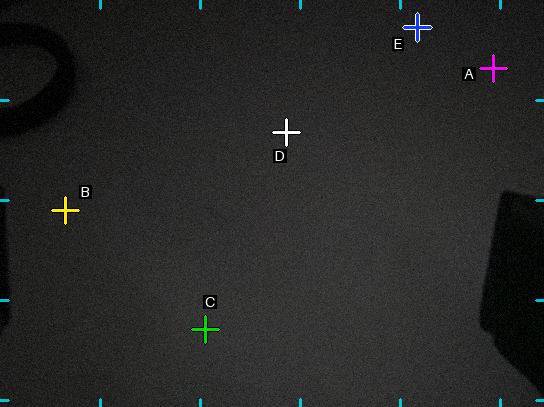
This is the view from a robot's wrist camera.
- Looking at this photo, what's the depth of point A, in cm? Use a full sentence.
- The z-distance from the camera to point A is 20 cm.
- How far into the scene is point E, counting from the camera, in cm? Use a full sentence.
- The z-distance from the camera to point E is 21 cm.
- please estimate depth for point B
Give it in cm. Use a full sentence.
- Point B appears at a camera distance of 16 cm.
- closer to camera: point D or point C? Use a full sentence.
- Looking at point D and point C, what sits nearer the lens is point C.
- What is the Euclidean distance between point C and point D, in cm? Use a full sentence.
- The real-world distance between point C and point D is approximately 6 cm.
